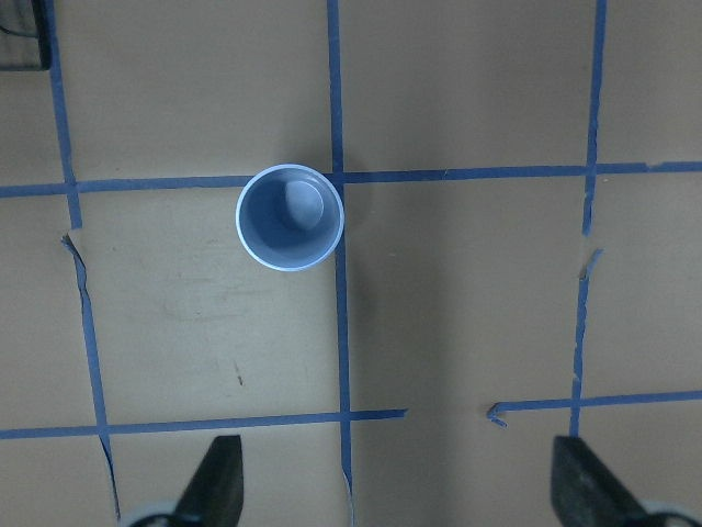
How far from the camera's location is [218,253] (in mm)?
491

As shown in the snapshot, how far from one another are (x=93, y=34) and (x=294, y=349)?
336mm

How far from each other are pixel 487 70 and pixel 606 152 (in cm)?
13.9

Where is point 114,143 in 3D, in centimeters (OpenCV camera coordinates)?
(-22.1, -10.7, 46.1)

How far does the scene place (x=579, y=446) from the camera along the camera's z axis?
0.126 meters

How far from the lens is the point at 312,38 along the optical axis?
1.478 ft

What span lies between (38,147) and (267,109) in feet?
0.678

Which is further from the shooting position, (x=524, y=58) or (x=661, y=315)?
(x=661, y=315)

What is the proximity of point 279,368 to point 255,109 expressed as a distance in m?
0.252

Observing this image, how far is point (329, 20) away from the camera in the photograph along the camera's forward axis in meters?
0.448

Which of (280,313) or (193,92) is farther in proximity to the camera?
(280,313)

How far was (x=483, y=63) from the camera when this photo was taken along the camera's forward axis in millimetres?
464

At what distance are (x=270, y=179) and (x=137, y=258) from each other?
0.521ft

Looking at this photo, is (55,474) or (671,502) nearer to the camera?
(55,474)

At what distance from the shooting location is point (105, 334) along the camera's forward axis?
0.502m

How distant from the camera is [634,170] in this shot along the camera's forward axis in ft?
1.620

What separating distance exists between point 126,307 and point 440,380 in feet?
1.055

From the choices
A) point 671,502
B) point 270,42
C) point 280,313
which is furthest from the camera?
point 671,502

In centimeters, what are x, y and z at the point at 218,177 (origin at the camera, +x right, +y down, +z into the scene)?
(-13.1, -7.9, 47.4)

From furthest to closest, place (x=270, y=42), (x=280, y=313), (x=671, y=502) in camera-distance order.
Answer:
(x=671, y=502) > (x=280, y=313) > (x=270, y=42)

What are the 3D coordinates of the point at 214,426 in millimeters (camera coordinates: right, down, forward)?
(-151, 169, 530)

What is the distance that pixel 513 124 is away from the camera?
0.478 metres

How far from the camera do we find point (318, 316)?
51.1 cm
